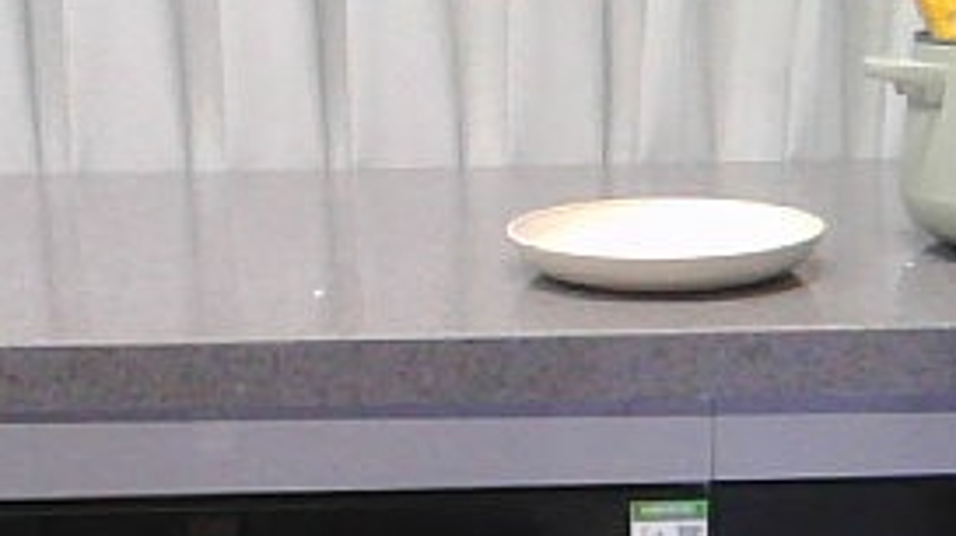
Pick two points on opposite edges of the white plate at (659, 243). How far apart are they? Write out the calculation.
Physical size: about 19.0 cm
Endpoints: (516, 243), (814, 243)
Size in the image = 814 - 516 = 298 px
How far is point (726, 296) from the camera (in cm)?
99.3
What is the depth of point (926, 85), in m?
1.056
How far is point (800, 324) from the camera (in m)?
0.928
